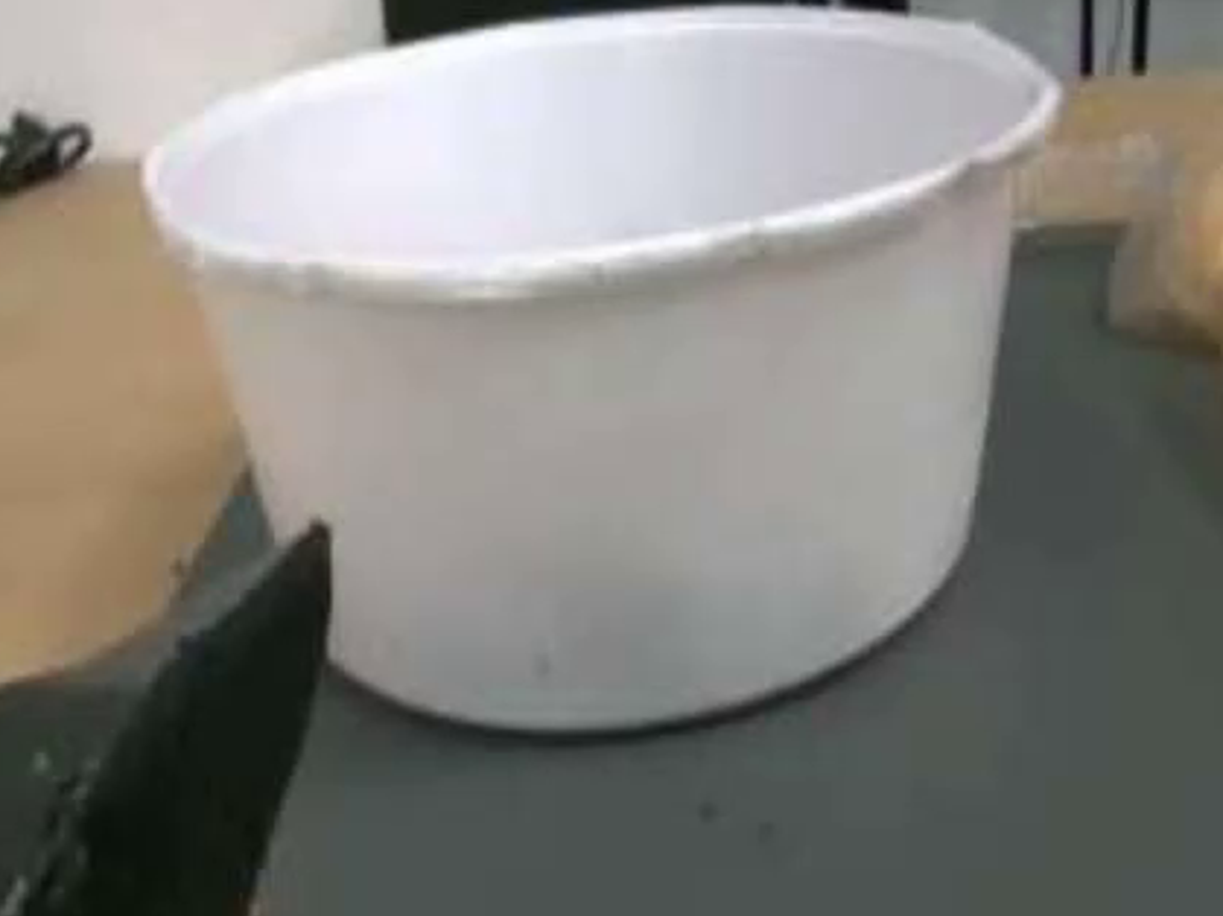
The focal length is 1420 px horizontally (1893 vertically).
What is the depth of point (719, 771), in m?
0.324
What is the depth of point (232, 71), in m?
0.817
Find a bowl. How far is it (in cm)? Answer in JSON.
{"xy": [623, 348], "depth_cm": 28.5}
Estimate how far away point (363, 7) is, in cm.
81.1
